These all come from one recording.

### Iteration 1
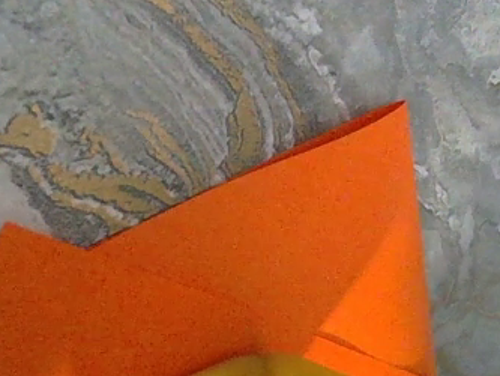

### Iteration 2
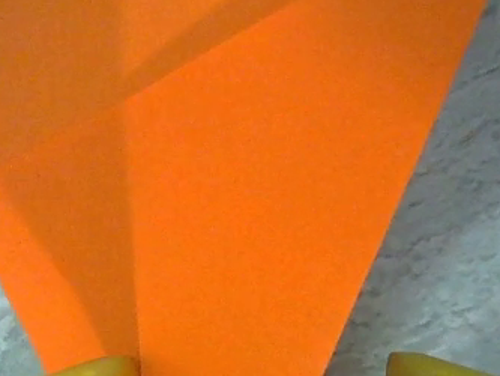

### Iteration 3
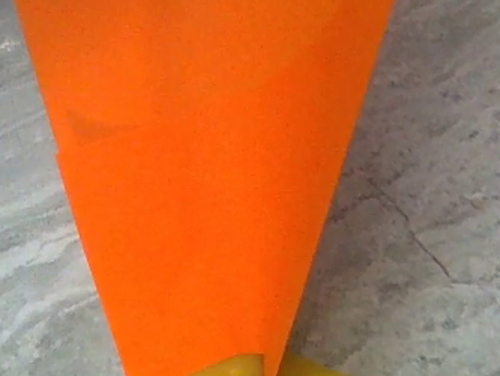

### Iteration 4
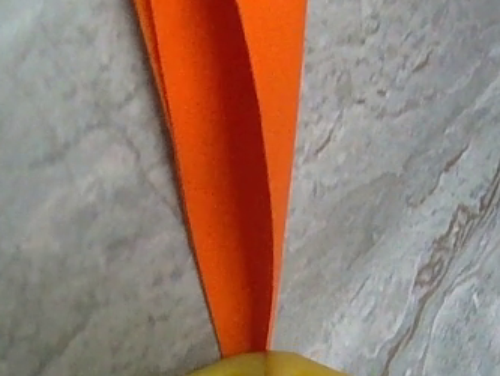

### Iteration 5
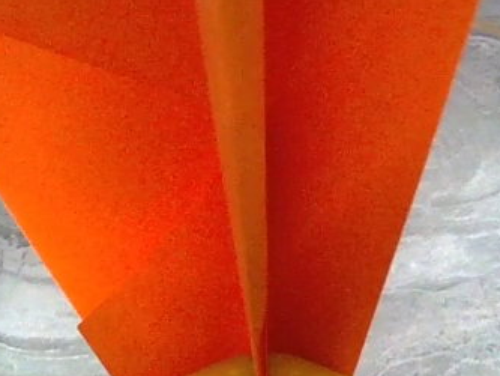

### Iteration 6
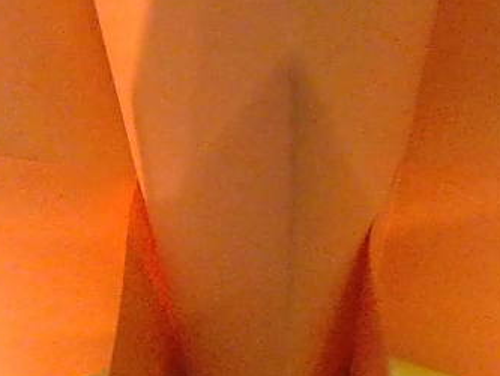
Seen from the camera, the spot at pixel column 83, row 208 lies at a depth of 80 mm.
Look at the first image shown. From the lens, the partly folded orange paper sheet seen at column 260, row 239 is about 89 mm away.
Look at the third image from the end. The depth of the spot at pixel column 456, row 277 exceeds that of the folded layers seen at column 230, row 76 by 66 mm.
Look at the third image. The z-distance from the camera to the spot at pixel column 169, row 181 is 100 mm.
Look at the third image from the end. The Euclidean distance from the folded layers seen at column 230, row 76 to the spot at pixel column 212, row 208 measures 19 mm.
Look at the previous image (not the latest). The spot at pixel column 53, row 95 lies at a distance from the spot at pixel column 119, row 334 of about 43 mm.
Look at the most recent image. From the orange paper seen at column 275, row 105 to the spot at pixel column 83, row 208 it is 34 mm.
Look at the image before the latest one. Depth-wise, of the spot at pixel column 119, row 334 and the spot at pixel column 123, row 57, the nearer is the spot at pixel column 123, row 57.
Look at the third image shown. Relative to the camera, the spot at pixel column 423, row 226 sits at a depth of 97 mm.
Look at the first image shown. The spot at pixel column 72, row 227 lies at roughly 72 mm from the camera.
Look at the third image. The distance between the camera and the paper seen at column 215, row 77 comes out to 99 mm.
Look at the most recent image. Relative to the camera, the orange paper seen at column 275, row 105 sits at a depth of 61 mm.
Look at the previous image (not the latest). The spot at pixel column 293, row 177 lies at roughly 82 mm from the camera.
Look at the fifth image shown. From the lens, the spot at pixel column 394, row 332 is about 140 mm away.
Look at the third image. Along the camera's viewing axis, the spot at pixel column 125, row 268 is 101 mm out.
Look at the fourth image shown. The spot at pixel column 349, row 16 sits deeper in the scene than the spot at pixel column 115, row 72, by 31 mm.
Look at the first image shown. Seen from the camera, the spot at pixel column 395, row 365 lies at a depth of 115 mm.
